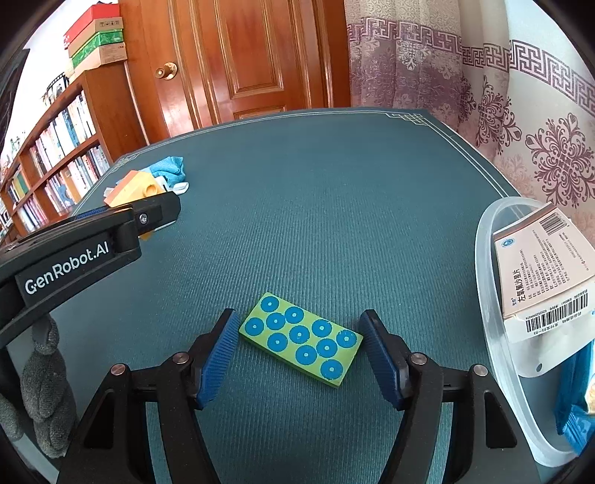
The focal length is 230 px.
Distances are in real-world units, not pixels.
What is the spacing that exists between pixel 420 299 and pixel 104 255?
16.4 centimetres

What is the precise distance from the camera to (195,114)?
2.244 ft

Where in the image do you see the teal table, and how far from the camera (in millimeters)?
(335, 209), 192 millimeters

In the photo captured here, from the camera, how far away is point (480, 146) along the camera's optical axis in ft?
0.970

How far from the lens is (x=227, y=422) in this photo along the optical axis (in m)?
0.092

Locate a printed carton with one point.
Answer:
(543, 276)

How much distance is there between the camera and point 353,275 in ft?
0.479

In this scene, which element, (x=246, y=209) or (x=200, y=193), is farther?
(x=200, y=193)

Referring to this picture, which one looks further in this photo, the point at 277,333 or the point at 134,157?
the point at 134,157

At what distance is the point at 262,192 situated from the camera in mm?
219

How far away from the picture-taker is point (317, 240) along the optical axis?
0.170 meters

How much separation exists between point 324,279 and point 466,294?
0.100 m

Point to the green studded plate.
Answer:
(301,339)

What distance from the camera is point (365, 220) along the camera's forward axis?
0.586ft

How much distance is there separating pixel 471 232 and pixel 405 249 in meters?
0.073

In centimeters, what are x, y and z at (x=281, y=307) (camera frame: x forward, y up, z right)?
(11.9, -2.9, -0.9)

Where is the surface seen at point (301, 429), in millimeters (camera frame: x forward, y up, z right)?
(89, -87, 1)

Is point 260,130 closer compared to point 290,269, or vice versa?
point 290,269

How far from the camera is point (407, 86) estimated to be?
13.42 inches

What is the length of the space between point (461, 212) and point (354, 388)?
0.595 feet
